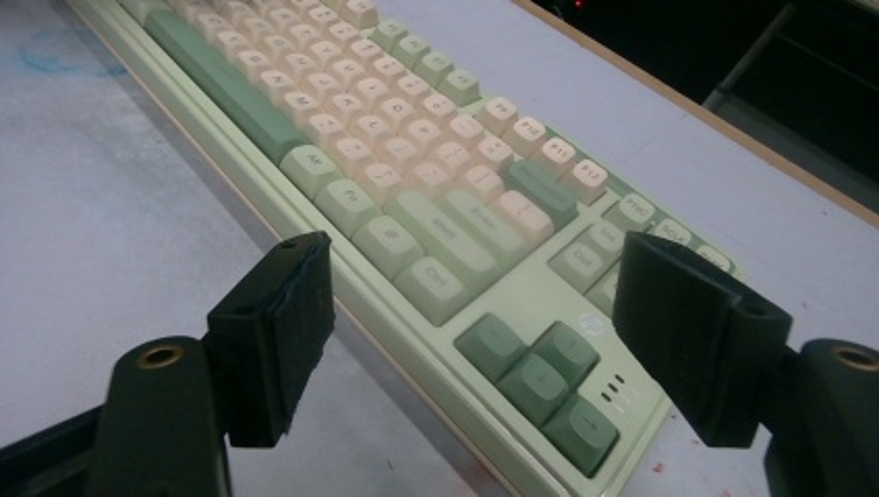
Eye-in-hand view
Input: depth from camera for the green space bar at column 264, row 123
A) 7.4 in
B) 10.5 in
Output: A)
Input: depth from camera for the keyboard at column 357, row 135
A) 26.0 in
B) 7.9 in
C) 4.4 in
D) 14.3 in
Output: B)
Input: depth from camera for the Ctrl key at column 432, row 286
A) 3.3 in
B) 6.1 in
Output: B)
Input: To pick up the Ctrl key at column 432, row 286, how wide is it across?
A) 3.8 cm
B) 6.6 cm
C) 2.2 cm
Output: C)
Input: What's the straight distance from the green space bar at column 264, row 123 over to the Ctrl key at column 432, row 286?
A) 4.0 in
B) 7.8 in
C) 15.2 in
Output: A)
